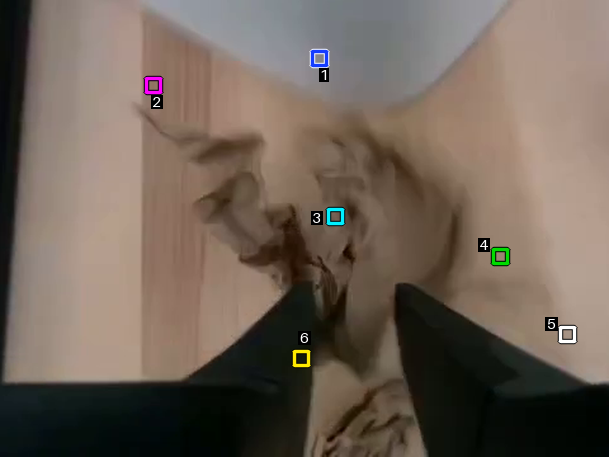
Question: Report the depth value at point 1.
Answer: Looking through the camera, point 1 is about 149 millimetres away.

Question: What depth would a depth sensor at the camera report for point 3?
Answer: From the viewpoint of this photo, point 3 is 125 millimetres away.

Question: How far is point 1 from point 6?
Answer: As the crow flies, point 1 to point 6 is 114 millimetres.

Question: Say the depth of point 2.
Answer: The image puts point 2 at a depth of 160 millimetres.

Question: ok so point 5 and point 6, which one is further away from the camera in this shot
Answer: Ranking point 5 and point 6 by depth, the farther comes out as point 5.

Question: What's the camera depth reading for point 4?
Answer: Point 4 lies at roughly 120 millimetres from the camera.

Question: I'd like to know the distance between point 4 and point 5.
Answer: The vector from point 4 to point 5 has a length of 28 millimetres.

